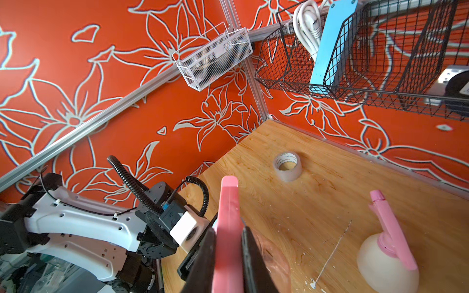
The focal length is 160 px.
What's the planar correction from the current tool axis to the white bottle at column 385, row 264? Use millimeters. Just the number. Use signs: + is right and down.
[244, 187]
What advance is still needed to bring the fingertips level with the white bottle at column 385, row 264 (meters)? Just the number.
0.091
